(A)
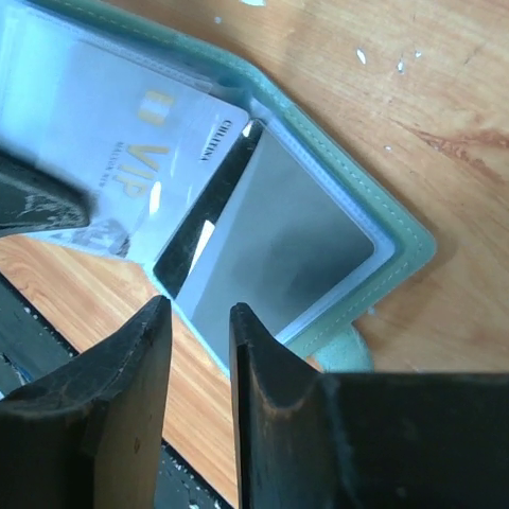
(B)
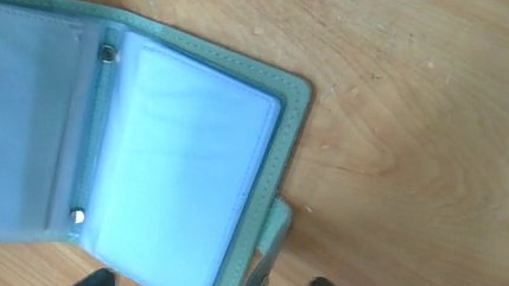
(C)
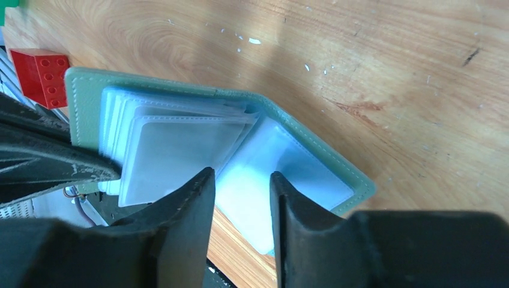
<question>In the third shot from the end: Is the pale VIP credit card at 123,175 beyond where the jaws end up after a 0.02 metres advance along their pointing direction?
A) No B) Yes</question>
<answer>B) Yes</answer>
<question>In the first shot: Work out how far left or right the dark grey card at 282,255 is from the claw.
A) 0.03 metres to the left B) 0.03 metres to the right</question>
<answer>B) 0.03 metres to the right</answer>
